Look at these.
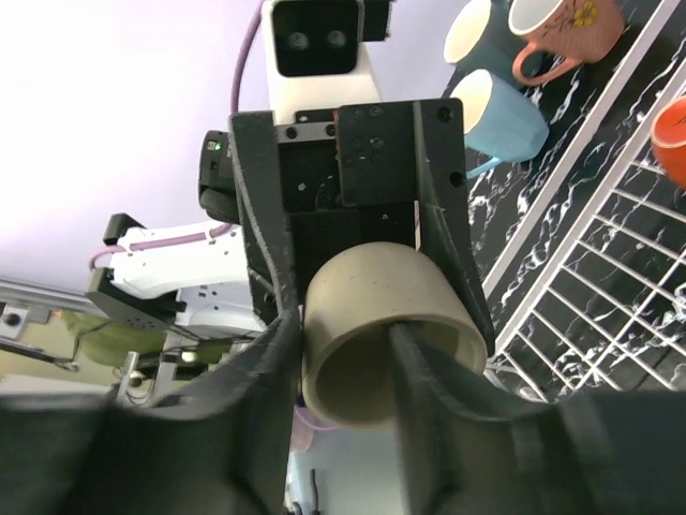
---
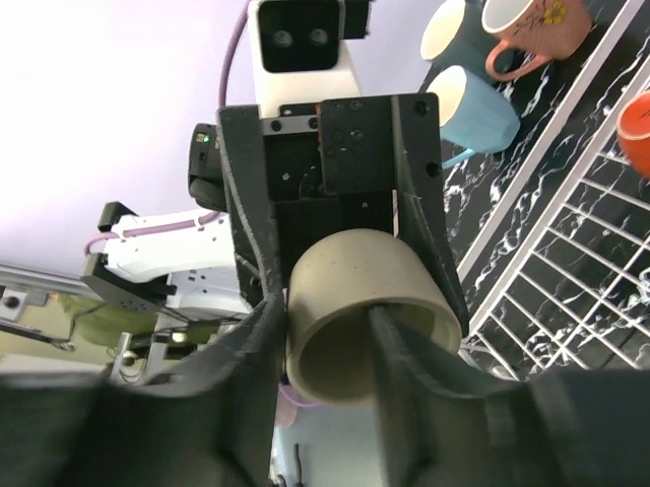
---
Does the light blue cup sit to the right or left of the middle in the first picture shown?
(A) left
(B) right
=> B
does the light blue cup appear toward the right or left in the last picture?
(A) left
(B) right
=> B
